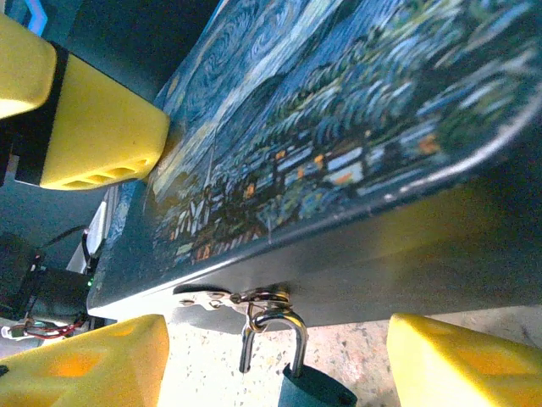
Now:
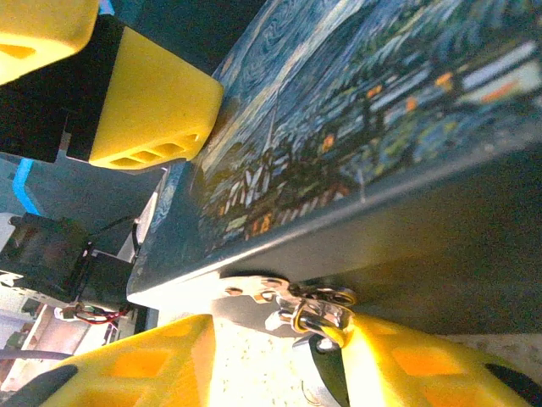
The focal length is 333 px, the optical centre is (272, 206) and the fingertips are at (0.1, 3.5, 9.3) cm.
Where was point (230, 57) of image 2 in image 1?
[176, 78]
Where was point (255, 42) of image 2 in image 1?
[197, 71]
